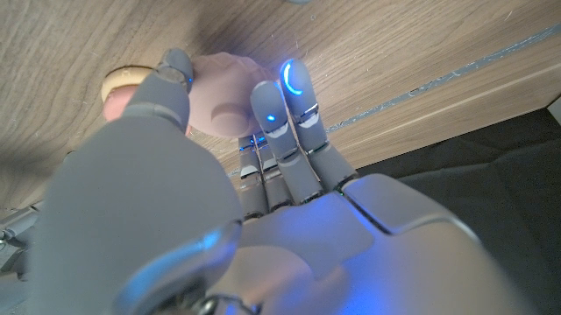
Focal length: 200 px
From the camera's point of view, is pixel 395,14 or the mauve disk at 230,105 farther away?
My answer is pixel 395,14.
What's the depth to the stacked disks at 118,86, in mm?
Somewhere near 191 millimeters.
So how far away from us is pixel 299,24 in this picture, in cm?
Around 18.1 centimeters.
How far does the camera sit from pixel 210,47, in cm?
18.9 centimeters, roughly.
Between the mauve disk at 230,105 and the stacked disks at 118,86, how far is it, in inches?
I'd say 5.6 inches.
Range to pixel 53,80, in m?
Roughly 0.195 meters.
